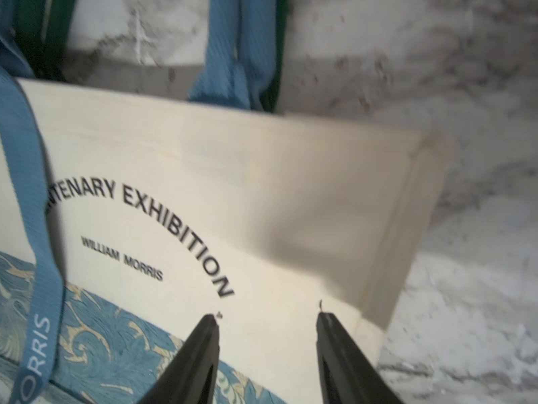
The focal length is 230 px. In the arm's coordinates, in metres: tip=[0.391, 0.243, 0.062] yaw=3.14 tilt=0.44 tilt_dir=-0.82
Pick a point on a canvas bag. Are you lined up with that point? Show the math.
Canvas bag: pixel (257, 219)
Going straight down, the gripper lands at: (278, 297)
Gap right in the picture: about -0.009 m
Gap up in the picture: about 0.040 m
Picture right, in the arm's axes = (cos(yaw), sin(yaw)) = (cos(3.14), sin(3.14)) = (-1.000, 0.002)
Picture up, in the arm's axes = (-sin(yaw), cos(yaw)) = (-0.002, -1.000)
Move = gap right * picture right + gap up * picture up = -0.009 * (-1.000, 0.002) + 0.040 * (-0.002, -1.000) = (0.009, -0.040) m
New position = tip + move = (0.391, 0.243) + (0.009, -0.040) = (0.400, 0.203) m
Distance to move = sqrt(0.009^2 + (-0.040)^2) = 0.041 m
Lined up (within 0.02 m)? 0.041 >= 0.02, so no
